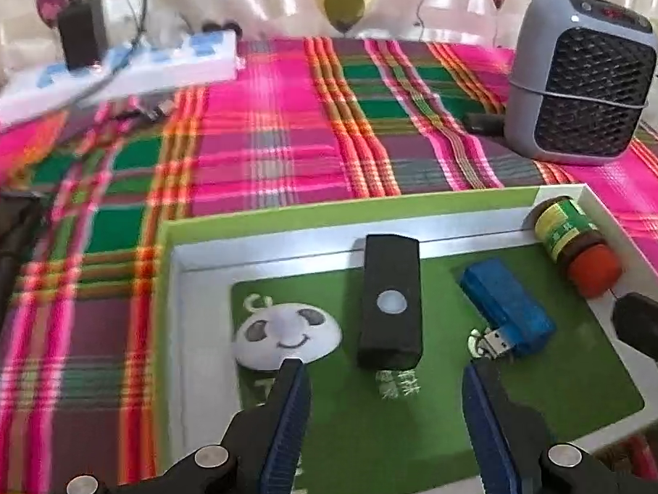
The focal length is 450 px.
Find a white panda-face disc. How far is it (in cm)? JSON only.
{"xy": [286, 336], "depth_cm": 17.1}
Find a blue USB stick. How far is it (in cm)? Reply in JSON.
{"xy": [507, 307], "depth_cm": 20.4}
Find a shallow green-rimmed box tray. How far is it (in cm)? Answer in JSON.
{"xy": [268, 220], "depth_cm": 20.7}
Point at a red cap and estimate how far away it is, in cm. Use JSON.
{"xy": [595, 273], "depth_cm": 21.9}
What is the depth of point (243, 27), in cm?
43.2
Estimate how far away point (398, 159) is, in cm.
29.9
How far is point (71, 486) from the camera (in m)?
0.060
